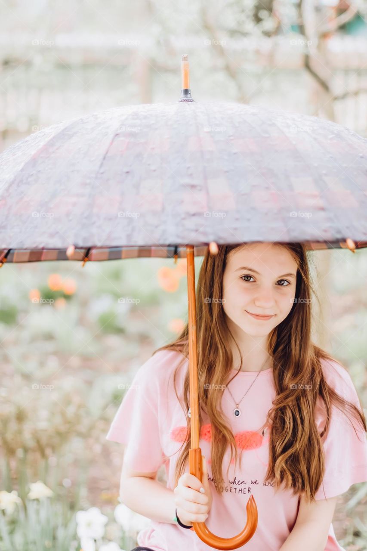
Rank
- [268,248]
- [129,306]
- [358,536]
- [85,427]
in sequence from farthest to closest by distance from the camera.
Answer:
[129,306] > [85,427] > [358,536] > [268,248]

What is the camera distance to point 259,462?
1.68m

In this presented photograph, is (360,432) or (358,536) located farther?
(358,536)

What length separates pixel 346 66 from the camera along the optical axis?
20.4ft

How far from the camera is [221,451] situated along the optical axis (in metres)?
1.67

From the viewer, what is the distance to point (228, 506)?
5.55 feet

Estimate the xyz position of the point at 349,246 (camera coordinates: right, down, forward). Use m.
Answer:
(0.32, -0.06, 1.10)

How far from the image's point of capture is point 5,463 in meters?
2.94

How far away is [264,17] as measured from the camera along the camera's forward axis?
13.6ft

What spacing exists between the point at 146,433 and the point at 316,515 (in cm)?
57

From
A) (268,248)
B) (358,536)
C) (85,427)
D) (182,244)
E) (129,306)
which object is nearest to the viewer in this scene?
(182,244)

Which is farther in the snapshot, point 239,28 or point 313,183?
point 239,28

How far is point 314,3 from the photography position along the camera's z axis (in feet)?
13.0

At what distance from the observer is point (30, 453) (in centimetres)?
334

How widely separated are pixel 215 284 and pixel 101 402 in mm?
2512

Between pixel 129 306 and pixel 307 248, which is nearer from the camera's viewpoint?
pixel 307 248

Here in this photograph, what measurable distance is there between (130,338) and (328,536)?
12.6 feet

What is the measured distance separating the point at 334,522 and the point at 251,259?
6.96ft

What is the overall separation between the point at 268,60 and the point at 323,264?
5.92ft

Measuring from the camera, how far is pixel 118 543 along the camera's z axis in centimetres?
265

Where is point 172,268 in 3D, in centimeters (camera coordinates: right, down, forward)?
(-9, -5, 433)

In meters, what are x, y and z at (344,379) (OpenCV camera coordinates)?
(0.51, 0.33, 1.78)

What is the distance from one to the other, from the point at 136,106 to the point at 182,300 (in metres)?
4.48
